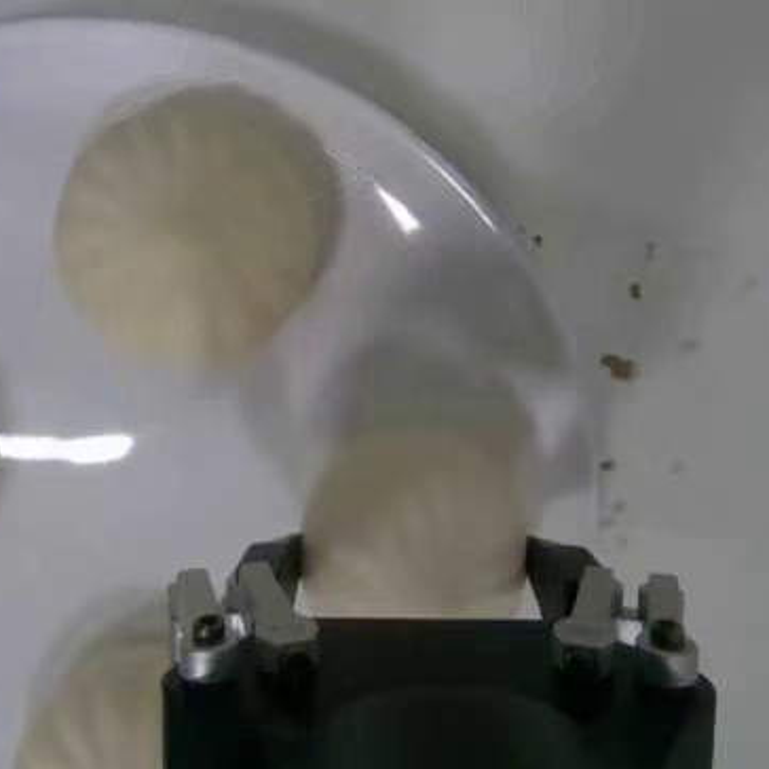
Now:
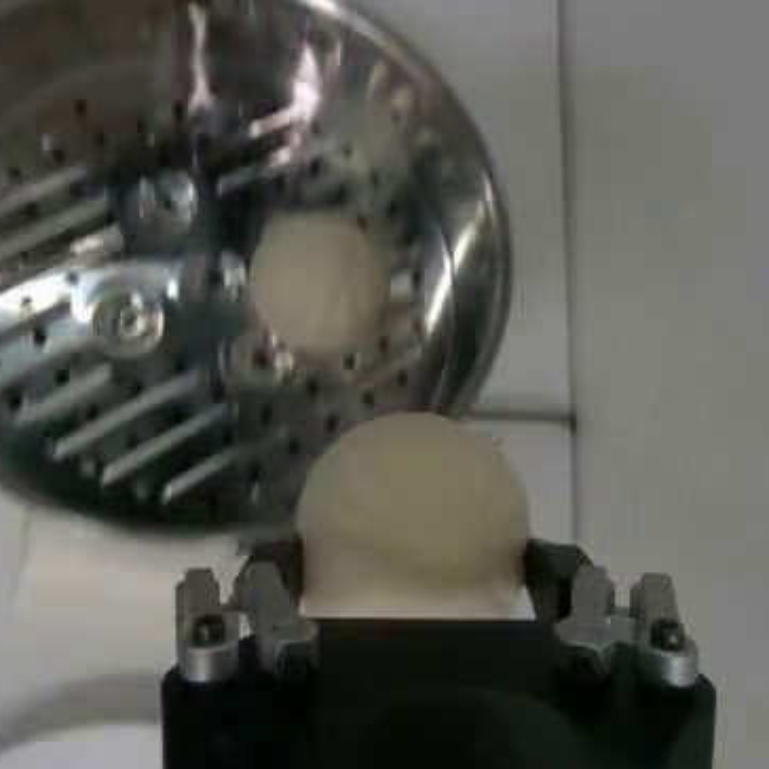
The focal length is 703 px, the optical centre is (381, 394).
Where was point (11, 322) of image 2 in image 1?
out of view
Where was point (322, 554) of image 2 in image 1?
moved
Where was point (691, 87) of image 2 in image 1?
out of view
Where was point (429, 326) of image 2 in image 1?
out of view
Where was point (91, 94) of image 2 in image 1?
out of view
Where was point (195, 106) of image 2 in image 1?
out of view
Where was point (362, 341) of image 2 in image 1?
out of view
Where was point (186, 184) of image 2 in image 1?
out of view
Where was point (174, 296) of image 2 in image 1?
out of view
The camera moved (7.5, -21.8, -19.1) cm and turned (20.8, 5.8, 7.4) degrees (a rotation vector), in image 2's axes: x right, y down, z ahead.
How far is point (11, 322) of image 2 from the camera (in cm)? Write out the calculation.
Match in image 1: out of view, so can't triangulate
Estimated depth ~ 35.3 cm
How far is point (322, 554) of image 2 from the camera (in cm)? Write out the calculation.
Match in image 1: it moved, so can't triangulate
Estimated depth ~ 22.8 cm
